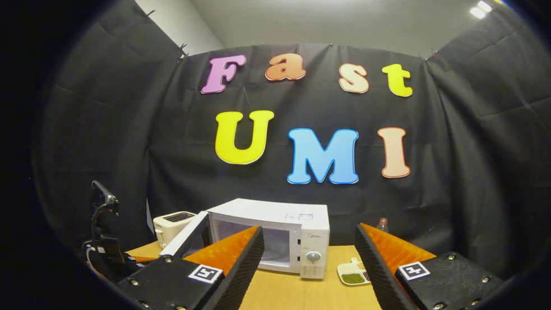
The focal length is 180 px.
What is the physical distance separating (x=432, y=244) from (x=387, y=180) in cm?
53.0

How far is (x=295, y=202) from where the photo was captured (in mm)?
812

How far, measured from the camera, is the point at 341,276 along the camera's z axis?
0.424m

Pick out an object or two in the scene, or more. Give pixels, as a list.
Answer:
- microwave (277, 242)
- worktop (305, 306)

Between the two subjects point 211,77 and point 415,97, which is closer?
point 415,97

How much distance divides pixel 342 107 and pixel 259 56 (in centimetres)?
62.6

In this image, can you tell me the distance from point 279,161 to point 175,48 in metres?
1.273

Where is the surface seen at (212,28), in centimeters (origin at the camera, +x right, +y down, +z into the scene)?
(-100.0, -197.5, 183.8)

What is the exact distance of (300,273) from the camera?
438mm

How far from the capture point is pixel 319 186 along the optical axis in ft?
2.632

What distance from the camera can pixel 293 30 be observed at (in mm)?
1743

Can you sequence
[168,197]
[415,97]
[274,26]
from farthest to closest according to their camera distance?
[274,26] → [168,197] → [415,97]

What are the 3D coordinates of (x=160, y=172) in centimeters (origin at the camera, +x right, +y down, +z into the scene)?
(-72.1, 12.1, 95.1)

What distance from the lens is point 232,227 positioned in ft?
1.860

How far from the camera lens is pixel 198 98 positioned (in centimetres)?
96.7

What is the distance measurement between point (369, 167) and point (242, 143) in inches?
25.05

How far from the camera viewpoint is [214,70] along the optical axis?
0.969 meters

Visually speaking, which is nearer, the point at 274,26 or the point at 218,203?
the point at 218,203
